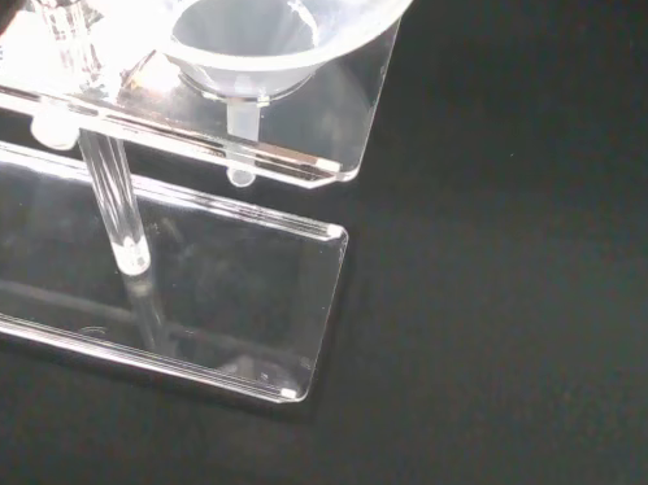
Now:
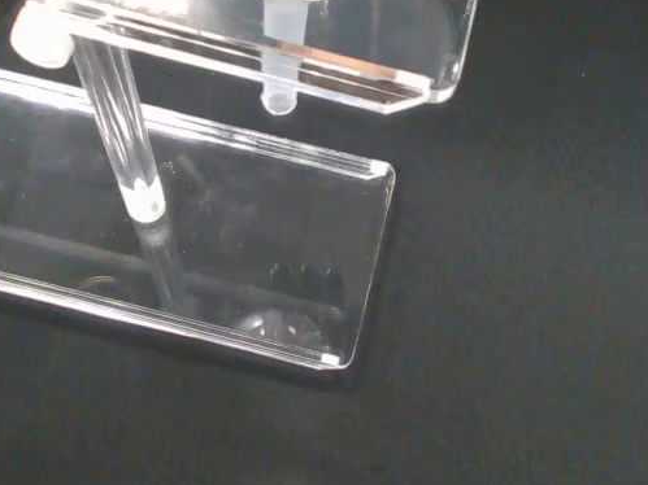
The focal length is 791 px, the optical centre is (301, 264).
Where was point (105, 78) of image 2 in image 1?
[102, 153]
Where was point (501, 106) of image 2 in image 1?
[441, 180]
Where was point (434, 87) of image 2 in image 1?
[342, 170]
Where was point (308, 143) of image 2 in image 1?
[274, 209]
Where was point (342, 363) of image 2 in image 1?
[298, 397]
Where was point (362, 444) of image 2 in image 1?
[315, 467]
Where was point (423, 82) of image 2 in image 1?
[335, 166]
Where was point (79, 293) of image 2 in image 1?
[73, 335]
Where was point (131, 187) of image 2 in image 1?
[121, 244]
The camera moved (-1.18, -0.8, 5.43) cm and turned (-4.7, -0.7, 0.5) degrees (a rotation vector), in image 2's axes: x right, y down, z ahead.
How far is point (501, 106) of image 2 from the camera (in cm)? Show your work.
In image 1: (441, 180)
Lens distortion: small
Corrected for the turn = (441, 180) rotated by (4.7, 0.7, -0.5) degrees = (452, 112)
Parallax in x = 452 - 501 = -49 px
Pixels from centre = 452 - 301 = 151 px
Depth = (focal length * move right - pixels from centre * move ahead) / parallax = (791 * (-1.18) - 151 * 5.43) / (-49) = (-933.38 - 819.93) / (-49) = -1753.31 / (-49) = 35.8 cm
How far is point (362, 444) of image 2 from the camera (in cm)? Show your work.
In image 1: (315, 467)
Lens distortion: small
Corrected for the turn = (315, 467) rotated by (4.7, 0.7, -0.5) degrees = (326, 399)
Parallax in y = 399 - 444 = -45 px
Pixels from centre = 399 - 264 = 135 px
Depth = (focal length * move down - pixels from centre * move ahead) / parallax = (791 * (-0.8) - 135 * 5.43) / (-45) = (-632.8 - 733.05) / (-45) = -1365.85 / (-45) = 30.4 cm
